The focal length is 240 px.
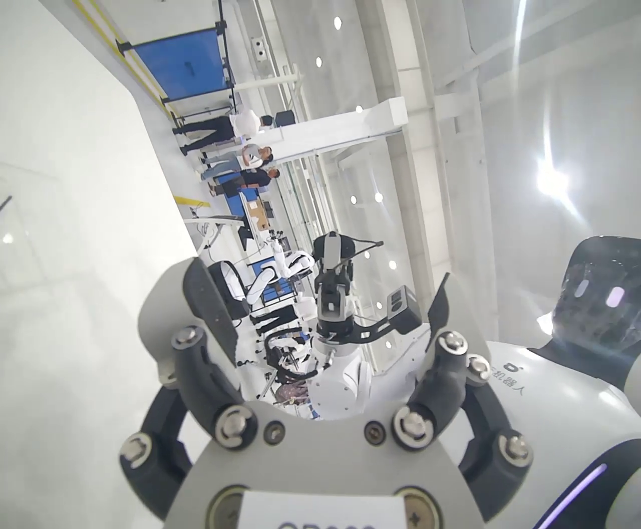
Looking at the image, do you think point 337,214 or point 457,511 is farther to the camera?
point 337,214

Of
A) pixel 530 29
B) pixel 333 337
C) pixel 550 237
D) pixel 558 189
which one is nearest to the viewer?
pixel 333 337

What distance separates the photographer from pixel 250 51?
464.6 cm

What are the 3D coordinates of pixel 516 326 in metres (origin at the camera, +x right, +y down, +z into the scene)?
(3.412, 1.115, 4.156)

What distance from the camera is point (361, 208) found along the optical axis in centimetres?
629.0

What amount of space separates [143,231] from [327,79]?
248.39 inches

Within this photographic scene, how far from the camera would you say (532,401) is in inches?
11.18

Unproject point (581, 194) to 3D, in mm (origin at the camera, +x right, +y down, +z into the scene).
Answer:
(3064, -838, 2629)

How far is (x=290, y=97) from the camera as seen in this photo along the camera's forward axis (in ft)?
17.650

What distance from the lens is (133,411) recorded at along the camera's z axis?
0.250m

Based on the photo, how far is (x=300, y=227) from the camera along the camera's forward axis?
20.123 ft

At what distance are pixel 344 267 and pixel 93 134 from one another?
448 millimetres

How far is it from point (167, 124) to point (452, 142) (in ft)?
14.843

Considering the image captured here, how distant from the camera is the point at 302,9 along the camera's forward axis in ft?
15.465

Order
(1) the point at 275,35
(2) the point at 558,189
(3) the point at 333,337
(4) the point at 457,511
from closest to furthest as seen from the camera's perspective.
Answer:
(4) the point at 457,511, (3) the point at 333,337, (2) the point at 558,189, (1) the point at 275,35

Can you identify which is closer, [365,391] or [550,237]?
[365,391]

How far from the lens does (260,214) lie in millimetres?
2516

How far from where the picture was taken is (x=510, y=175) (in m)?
3.325

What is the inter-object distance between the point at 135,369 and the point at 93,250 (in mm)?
155

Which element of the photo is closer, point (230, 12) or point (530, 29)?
point (530, 29)

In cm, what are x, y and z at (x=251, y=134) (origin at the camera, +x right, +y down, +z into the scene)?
(-119.2, -209.6, 379.6)

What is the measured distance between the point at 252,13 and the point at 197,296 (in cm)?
650.6

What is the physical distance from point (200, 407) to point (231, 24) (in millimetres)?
6356
